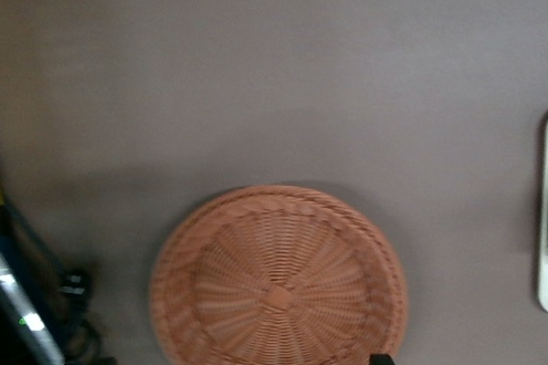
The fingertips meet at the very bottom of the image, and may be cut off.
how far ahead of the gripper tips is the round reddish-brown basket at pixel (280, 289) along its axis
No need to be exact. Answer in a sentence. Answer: The forward offset of the round reddish-brown basket at pixel (280, 289) from the gripper's fingertips along the gripper's pointing direction is 35 cm.
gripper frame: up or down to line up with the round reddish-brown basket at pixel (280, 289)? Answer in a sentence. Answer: For pointing at the round reddish-brown basket at pixel (280, 289), the required vertical shift in the tool frame is down.
